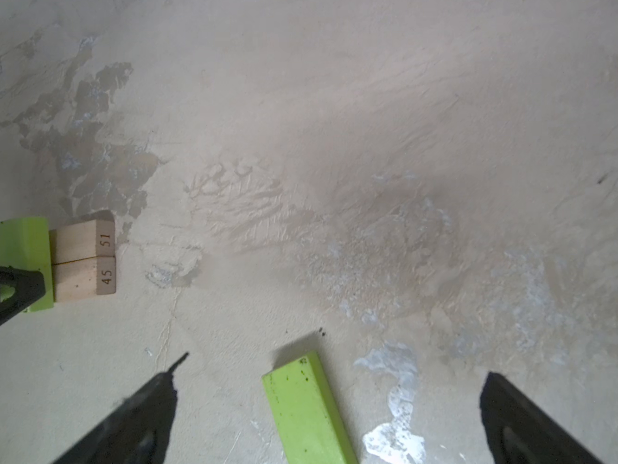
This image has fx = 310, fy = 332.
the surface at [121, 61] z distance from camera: 10.4 inches.
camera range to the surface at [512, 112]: 6.3 inches.
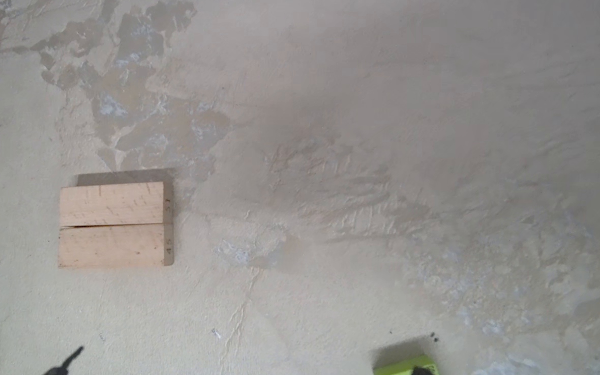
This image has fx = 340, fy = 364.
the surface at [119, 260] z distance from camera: 7.7 inches.
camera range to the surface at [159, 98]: 9.0 inches.
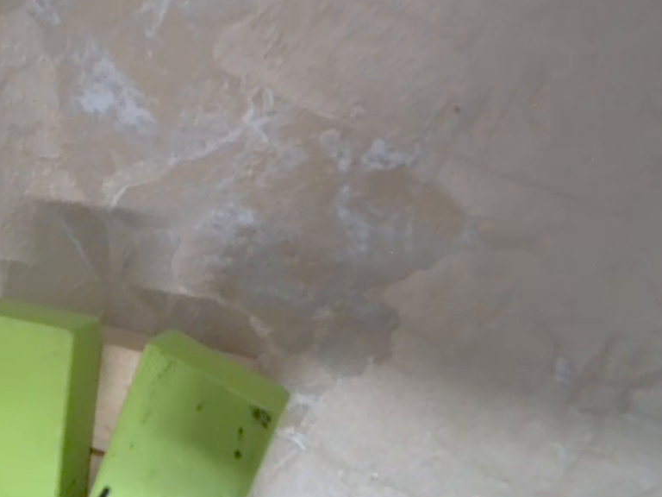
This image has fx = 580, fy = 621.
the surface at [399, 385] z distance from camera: 5.5 inches.
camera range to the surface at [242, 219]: 5.5 inches.
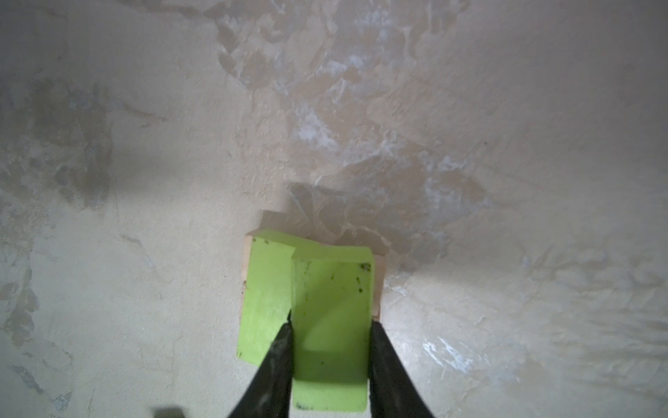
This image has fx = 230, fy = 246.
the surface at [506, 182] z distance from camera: 4.3 inches.
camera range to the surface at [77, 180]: 6.5 inches.
